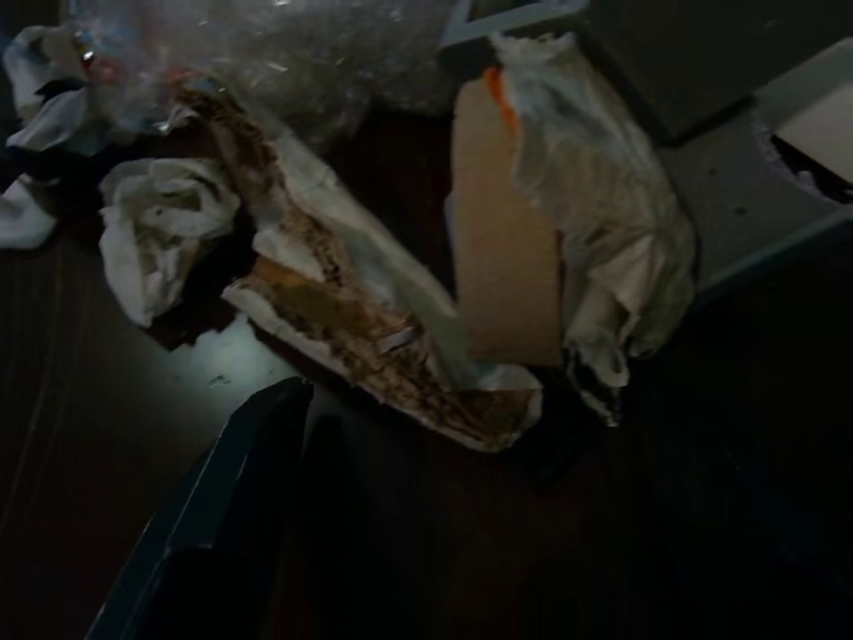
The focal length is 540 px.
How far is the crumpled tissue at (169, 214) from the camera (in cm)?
13.6
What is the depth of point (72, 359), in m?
0.134
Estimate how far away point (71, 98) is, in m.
0.153
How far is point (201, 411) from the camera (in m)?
0.122
